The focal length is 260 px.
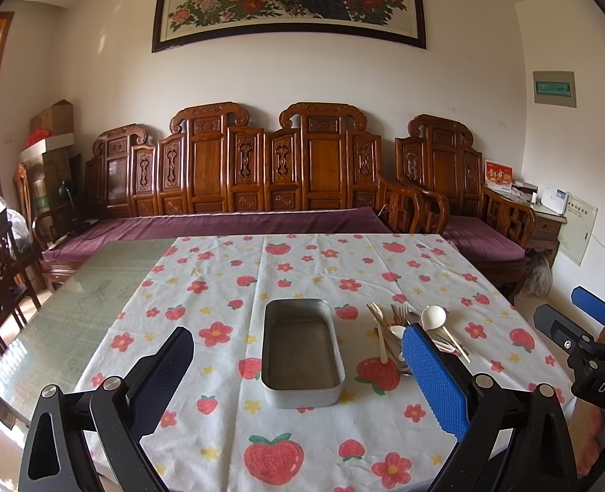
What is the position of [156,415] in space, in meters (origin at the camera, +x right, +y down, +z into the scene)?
(-0.052, 0.060, 0.067)

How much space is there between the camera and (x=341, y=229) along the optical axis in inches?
49.77

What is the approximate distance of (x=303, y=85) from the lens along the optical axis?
1377mm

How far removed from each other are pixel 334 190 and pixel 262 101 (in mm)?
717

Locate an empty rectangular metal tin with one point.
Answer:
(302, 350)

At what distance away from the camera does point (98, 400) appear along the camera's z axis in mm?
51

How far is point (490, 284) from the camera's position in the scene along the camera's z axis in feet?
2.059

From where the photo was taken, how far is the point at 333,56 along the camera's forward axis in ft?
4.256

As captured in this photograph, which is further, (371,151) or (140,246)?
(371,151)

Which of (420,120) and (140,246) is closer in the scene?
(140,246)

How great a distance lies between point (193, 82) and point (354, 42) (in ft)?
3.458

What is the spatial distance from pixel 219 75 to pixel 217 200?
81.5cm

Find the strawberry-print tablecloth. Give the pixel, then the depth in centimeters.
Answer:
(299, 271), 70.4 centimeters

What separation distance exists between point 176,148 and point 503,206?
6.944 ft

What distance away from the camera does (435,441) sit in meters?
0.265

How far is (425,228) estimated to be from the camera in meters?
1.171

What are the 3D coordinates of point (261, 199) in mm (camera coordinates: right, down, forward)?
(-243, -280, 1525)

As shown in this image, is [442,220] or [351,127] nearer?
[442,220]

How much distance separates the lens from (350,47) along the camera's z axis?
4.164ft

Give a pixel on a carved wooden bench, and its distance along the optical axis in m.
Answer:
(257, 170), 1.491 m
